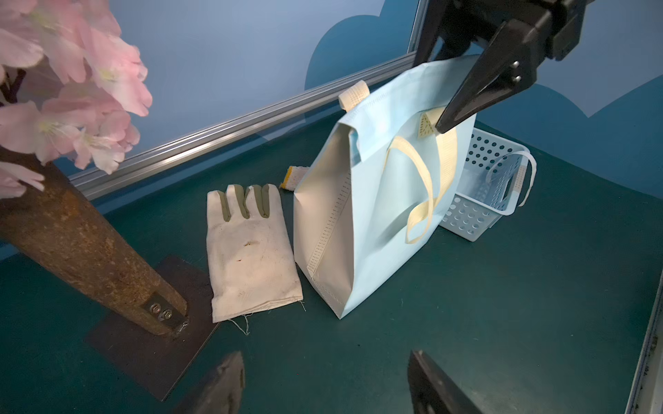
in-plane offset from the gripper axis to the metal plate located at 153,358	left: 0.21 meters / down: 0.18 meters
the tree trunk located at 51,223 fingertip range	0.19 meters
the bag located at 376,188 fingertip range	0.13 meters
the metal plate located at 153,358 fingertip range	0.30 meters
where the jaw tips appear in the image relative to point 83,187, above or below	below
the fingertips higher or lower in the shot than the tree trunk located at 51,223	lower
